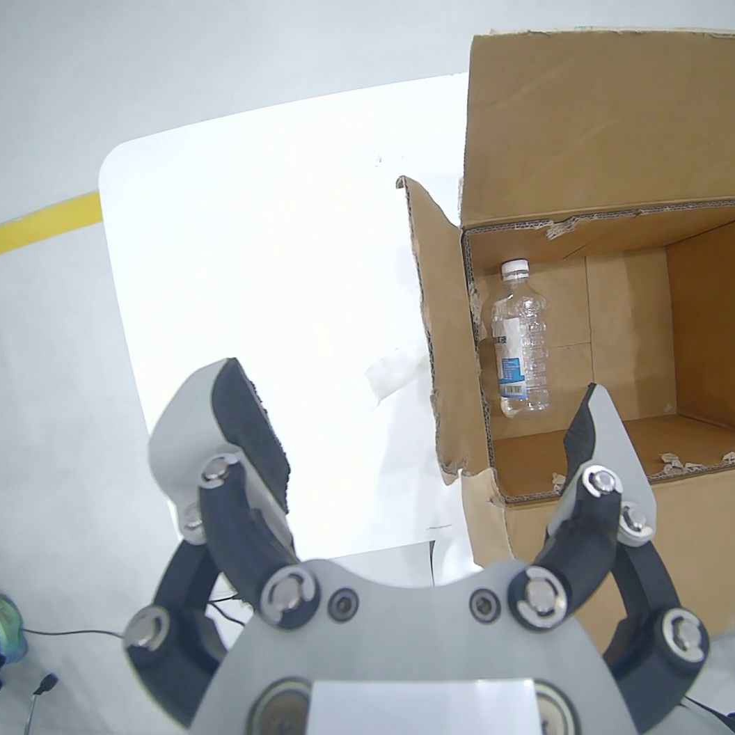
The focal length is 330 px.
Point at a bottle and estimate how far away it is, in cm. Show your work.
Pixel: (517, 314)
Opposite edges: (493, 339), (544, 338)
Size in pixels = √((544 - 493)² + (339 - 338)²) = 51 px
Actual size ≈ 5.7 cm
Depth = focal length × actual size / size in pixels = 330 × 5.7 / 51 = 36.9 cm
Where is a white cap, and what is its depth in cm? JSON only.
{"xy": [511, 266], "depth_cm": 37.8}
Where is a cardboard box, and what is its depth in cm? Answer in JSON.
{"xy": [641, 164], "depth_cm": 22.9}
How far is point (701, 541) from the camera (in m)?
0.261
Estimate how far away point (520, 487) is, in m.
0.303
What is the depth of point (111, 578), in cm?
105.6
